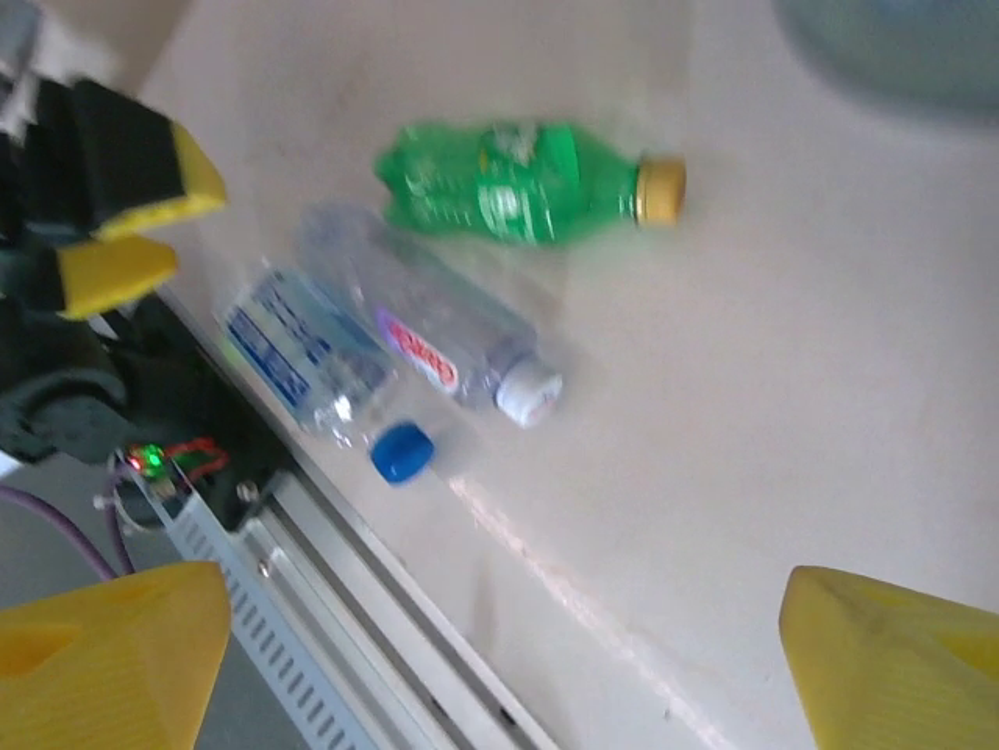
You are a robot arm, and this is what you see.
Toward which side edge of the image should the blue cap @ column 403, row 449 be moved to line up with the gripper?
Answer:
right
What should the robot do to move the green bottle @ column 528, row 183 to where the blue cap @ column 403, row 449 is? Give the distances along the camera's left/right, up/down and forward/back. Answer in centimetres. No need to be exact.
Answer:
left: 6 / down: 13 / forward: 4
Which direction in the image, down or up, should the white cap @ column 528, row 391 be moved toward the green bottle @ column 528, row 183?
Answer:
up
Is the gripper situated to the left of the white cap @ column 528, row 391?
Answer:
yes
